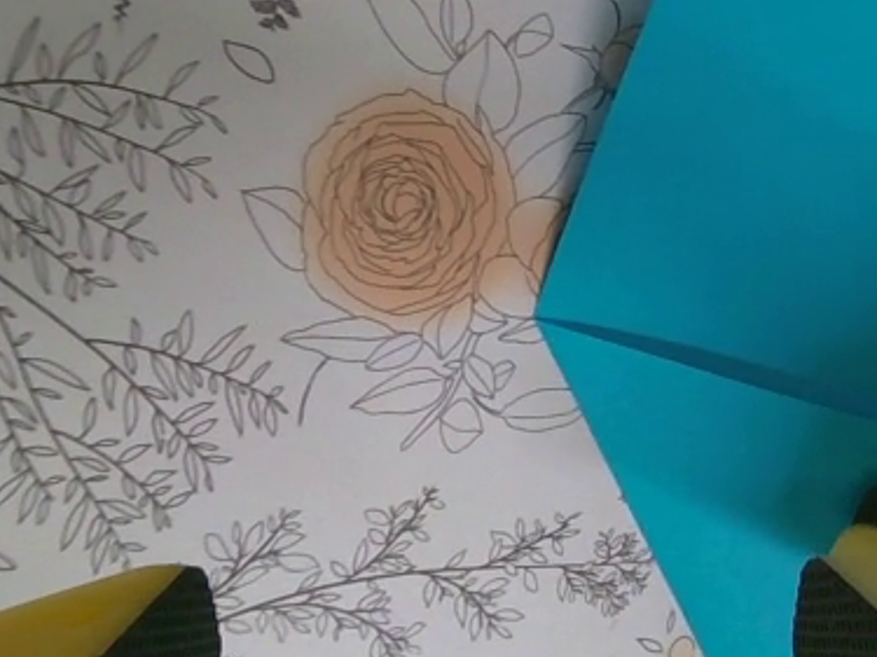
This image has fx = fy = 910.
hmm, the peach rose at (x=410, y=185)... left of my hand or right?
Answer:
left
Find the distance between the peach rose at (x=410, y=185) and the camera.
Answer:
I'd say 160 mm.
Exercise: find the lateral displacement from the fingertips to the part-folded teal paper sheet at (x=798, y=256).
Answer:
About 59 mm to the right.
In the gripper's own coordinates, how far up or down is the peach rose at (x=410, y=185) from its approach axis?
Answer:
Roughly 15 mm up.
